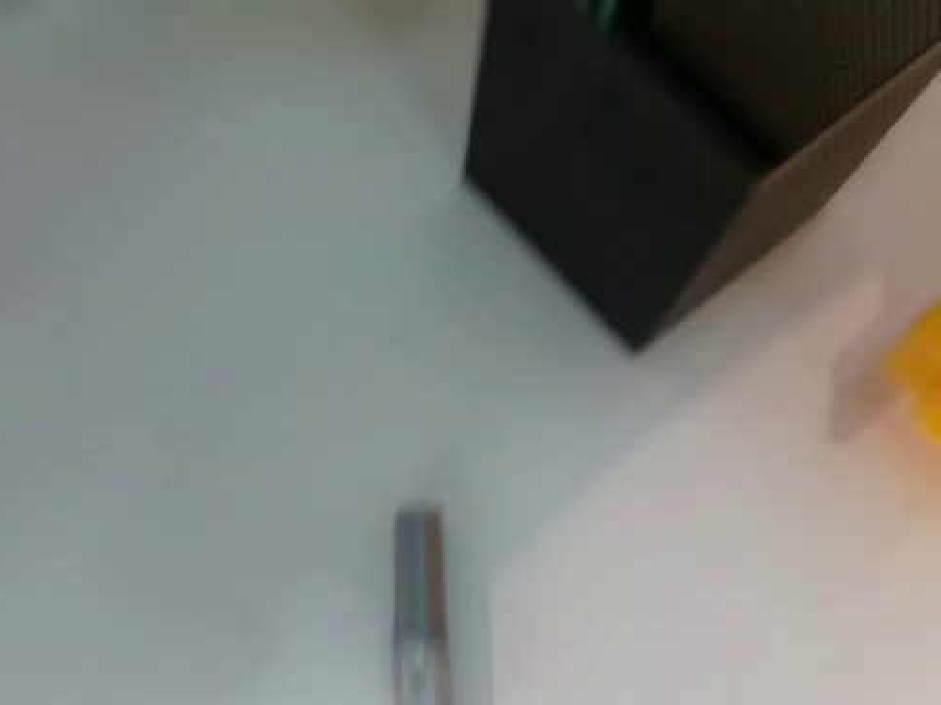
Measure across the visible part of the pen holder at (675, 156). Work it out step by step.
Physical span ≈ 9.5 cm
Edges: (464, 174), (851, 174)
Span in pixels = 851 − 464 = 387 px
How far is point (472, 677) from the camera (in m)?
0.294
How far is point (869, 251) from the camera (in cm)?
31.7
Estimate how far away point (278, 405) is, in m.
0.313
